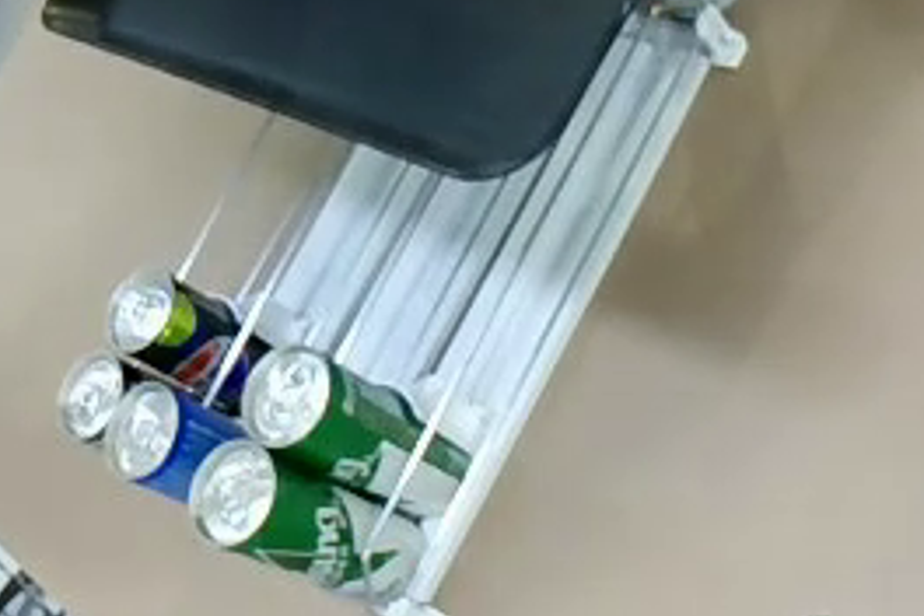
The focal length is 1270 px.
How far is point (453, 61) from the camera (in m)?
0.575
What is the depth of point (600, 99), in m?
0.745
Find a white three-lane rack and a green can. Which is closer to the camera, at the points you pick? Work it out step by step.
White three-lane rack: pixel (446, 285), depth ≈ 74.5 cm
Green can: pixel (267, 512), depth ≈ 56.8 cm
Depths: 56.8 < 74.5
Answer: green can
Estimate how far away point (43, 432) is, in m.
0.890
